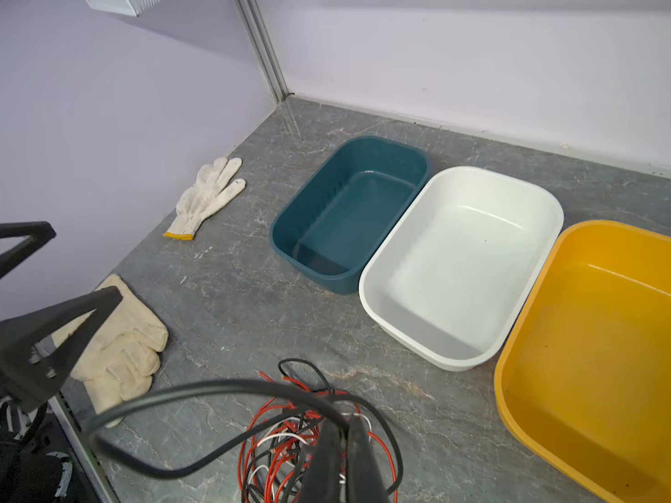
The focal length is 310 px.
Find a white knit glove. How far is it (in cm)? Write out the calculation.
Pixel: (206, 197)
Edges: (164, 235), (241, 160)
Size in the image = √((241 − 164)² + (235 − 160)²) = 107 px
Real size ≈ 21.4 cm
Depth = focal length × real size / size in the image = 310 × 21.4 / 107 = 62.0 cm
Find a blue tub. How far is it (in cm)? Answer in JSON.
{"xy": [333, 223], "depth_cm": 50.5}
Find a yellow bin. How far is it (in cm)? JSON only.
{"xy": [633, 367], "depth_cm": 30.9}
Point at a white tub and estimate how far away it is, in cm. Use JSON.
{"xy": [448, 276], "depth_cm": 40.8}
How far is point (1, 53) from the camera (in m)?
0.43
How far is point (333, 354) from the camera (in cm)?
39.5
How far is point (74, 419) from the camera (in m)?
0.44
